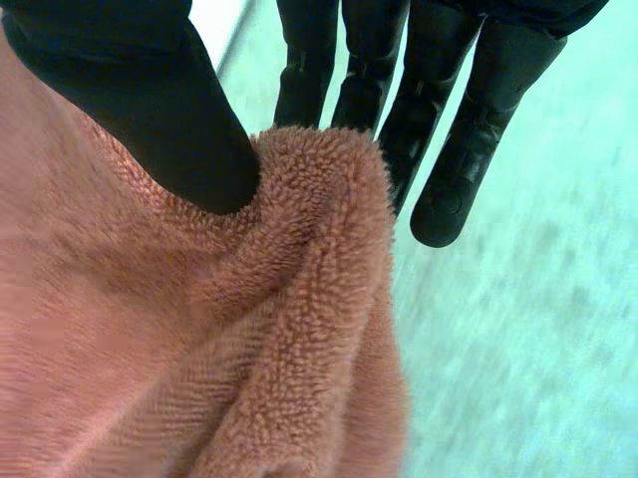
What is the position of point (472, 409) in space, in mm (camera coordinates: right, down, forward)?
(198, 220, 493)

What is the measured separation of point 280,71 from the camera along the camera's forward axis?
79.5 centimetres

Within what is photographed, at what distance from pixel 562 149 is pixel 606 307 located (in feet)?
0.671

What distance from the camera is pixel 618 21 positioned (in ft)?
1.677

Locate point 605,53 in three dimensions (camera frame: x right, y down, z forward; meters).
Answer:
(0.380, -0.239, 0.510)

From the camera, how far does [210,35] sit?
2.876ft

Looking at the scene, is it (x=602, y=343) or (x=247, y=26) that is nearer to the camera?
(x=602, y=343)

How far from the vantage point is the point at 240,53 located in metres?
0.867

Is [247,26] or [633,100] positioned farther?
[247,26]

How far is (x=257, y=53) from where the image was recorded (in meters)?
0.838

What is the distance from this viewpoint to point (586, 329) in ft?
1.493

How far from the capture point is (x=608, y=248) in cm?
46.2

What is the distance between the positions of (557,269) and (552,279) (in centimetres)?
1.4

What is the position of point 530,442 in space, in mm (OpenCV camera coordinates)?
(253, 243, 456)

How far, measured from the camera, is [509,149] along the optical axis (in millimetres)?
541

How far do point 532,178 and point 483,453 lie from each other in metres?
0.355

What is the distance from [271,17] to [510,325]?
76.4 cm

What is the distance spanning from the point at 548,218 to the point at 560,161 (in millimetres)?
78

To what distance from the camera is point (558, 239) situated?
1.603ft

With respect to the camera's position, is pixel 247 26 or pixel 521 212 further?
pixel 247 26

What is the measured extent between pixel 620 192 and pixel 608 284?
113 millimetres
